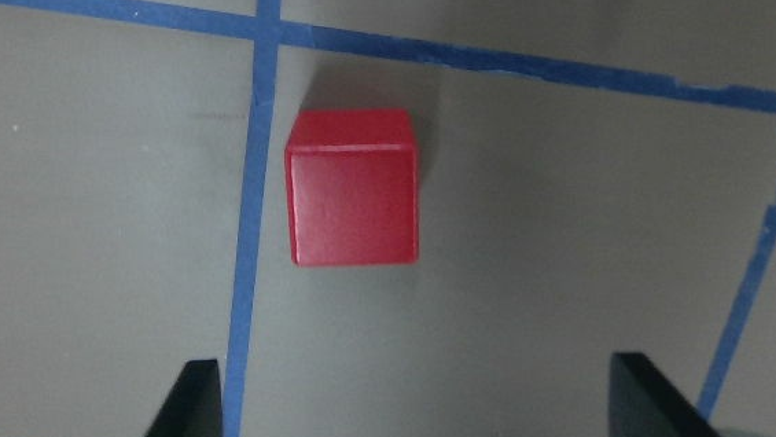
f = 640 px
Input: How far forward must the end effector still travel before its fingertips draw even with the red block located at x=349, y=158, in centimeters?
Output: 7.7
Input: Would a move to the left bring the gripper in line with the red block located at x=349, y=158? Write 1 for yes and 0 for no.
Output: 1
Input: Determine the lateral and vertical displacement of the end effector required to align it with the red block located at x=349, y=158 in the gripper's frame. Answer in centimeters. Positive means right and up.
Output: [-1.7, 4.3]
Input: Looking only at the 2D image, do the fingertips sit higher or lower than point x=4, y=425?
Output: higher
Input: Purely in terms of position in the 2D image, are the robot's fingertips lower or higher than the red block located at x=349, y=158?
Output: lower
